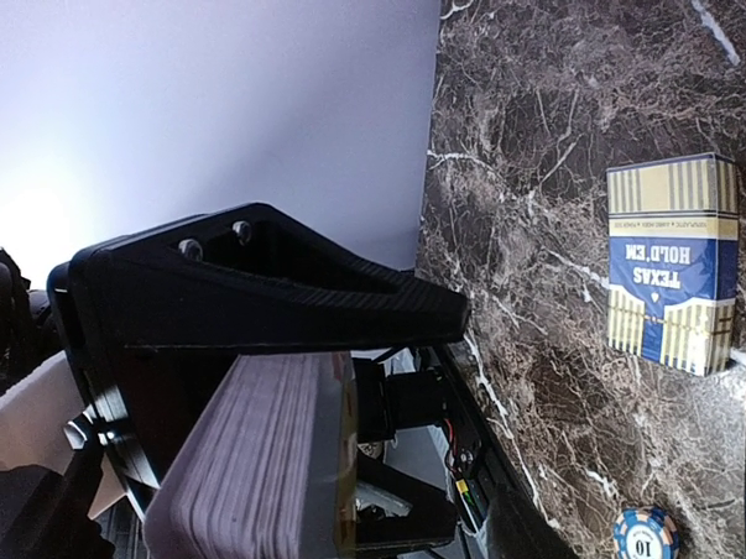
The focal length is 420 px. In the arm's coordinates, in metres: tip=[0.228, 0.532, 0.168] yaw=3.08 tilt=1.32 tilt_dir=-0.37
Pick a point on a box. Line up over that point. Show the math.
Box: at (672, 209)
Going straight down, the gripper lands at: (739, 403)
Offset right in the picture ≈ -0.033 m
Offset up in the picture ≈ 0.079 m
Picture right, in the arm's axes = (cos(yaw), sin(yaw)) = (cos(3.08), sin(3.08)) = (-0.998, 0.062)
Picture up, in the arm's axes = (-sin(yaw), cos(yaw)) = (-0.062, -0.998)
Move = offset right × picture right + offset up × picture up = -0.033 × (-0.998, 0.062) + 0.079 × (-0.062, -0.998) = (0.028, -0.081) m
Goal = tip + move = (0.228, 0.532) + (0.028, -0.081) = (0.256, 0.451) m
Distance to move = √(0.028² + (-0.081)²) = 0.086 m
Lined up before the move (within 0.02 m)? 0.086 ≥ 0.02, so no
